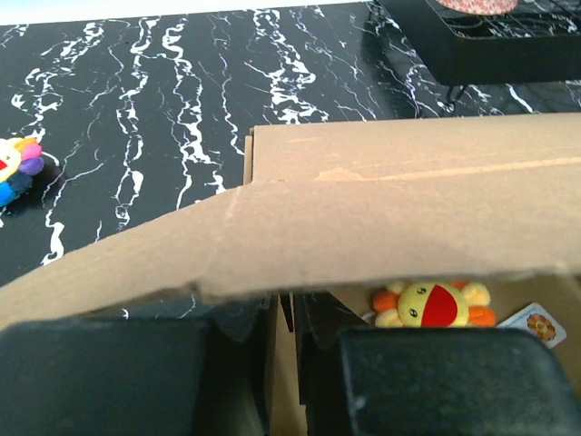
Q: Can you tell if the spot at (280, 51) is more than 24 cm away from the camera?
A: yes
Q: Could you tell me how far apart the spot at (322, 14) and the spot at (437, 29) really are?
A: 22.3 cm
Q: Is the spot at (437, 29) nearer the camera than the spot at (322, 14), or is it the reverse?
A: the spot at (437, 29)
Q: Which is the far one, the spot at (440, 64) or the spot at (63, 182)?
A: the spot at (440, 64)
Q: Tell me the distance from the viewpoint to the spot at (55, 206).
A: 28.2 cm
Q: the camera and the spot at (191, 194) less than 20 cm apart?
A: no
Q: If you measured straight from the spot at (63, 182) to the spot at (280, 51) with a ruler, what would you get?
A: 29.6 cm
